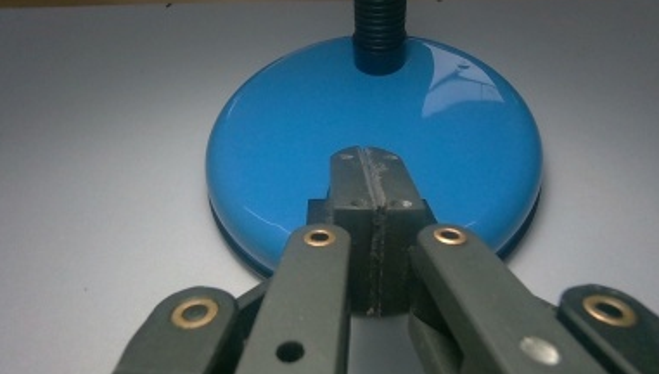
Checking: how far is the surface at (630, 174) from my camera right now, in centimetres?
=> I'd estimate 16 centimetres.
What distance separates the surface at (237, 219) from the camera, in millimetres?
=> Somewhere near 137 millimetres.
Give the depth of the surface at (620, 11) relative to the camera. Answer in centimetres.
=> Its depth is about 23 centimetres.
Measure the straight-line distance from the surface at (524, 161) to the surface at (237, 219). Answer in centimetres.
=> roughly 11 centimetres
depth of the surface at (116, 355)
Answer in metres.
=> Depth: 0.13 metres.
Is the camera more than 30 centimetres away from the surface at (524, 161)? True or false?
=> false
